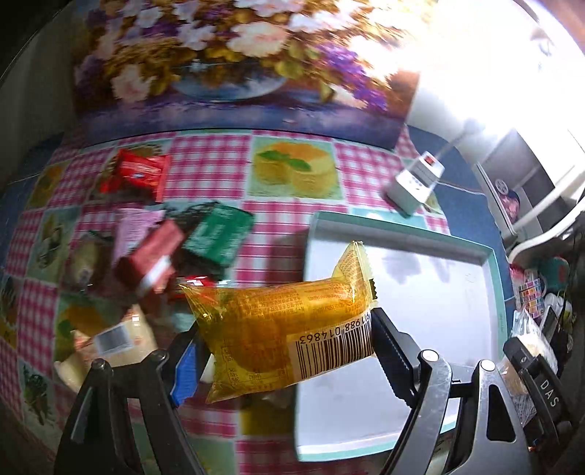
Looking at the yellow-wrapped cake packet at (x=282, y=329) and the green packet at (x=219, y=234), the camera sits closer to the yellow-wrapped cake packet.
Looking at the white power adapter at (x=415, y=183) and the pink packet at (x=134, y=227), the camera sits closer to the pink packet.
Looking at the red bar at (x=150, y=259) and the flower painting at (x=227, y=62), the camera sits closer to the red bar.
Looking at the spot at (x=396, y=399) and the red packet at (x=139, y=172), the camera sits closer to the spot at (x=396, y=399).
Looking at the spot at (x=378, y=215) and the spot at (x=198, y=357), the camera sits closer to the spot at (x=198, y=357).
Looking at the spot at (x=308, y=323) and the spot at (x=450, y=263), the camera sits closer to the spot at (x=308, y=323).
